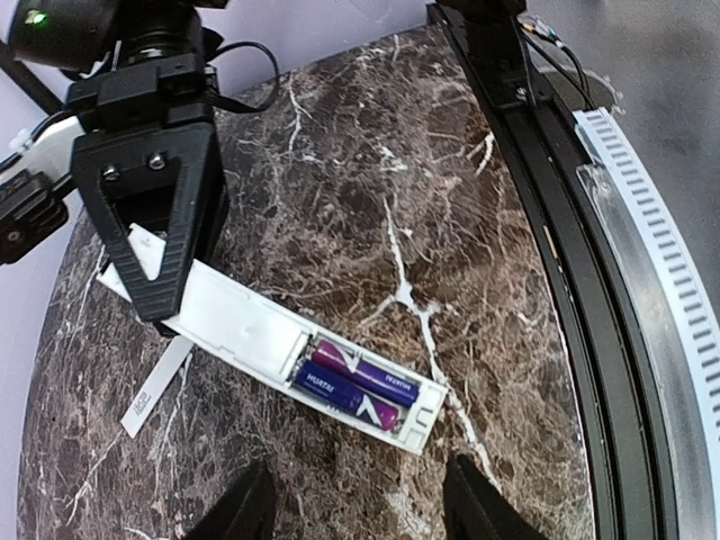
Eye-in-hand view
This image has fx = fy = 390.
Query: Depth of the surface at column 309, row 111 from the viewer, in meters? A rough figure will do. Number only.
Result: 0.47
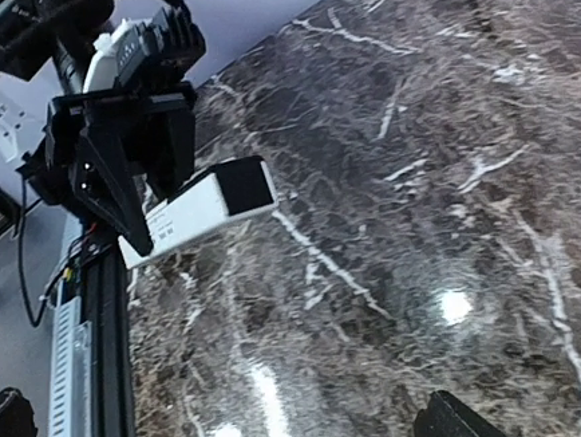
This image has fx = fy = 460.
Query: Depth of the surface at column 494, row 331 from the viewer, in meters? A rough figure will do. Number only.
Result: 0.28
